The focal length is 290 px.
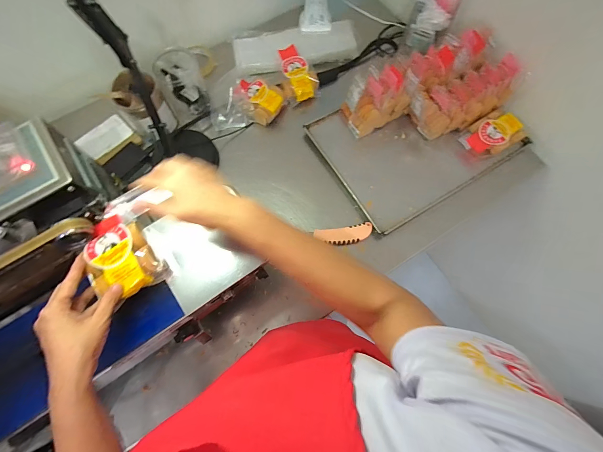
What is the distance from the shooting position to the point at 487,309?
1215 mm

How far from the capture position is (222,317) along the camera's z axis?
575mm

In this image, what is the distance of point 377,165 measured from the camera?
678mm

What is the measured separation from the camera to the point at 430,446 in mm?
171

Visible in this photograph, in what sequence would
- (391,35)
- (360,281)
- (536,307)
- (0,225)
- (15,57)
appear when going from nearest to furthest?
(360,281) → (0,225) → (15,57) → (391,35) → (536,307)

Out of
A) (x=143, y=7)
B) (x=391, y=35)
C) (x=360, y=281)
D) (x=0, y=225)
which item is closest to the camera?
(x=360, y=281)

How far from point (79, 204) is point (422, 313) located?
1.548 feet

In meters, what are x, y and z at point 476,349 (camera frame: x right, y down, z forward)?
(0.144, 0.101, 0.242)

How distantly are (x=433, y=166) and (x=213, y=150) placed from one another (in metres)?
0.507

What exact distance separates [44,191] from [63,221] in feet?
0.142

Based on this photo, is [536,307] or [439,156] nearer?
[439,156]

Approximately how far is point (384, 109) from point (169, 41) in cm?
55.4

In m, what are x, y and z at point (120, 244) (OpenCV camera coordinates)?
(-0.250, 0.026, 0.407)

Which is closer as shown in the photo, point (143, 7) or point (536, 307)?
point (143, 7)

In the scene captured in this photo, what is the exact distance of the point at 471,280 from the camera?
1248 mm

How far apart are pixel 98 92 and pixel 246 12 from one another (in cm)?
43.0

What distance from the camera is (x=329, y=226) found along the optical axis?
2.098 ft

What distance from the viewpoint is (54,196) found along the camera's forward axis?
15.40 inches

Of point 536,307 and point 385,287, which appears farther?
point 536,307

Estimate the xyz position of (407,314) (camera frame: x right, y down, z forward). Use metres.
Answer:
(0.115, 0.096, 0.319)

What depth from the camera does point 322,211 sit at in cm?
65.9

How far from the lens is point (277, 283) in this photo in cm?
58.9

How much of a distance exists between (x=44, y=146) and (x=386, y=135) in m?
0.634
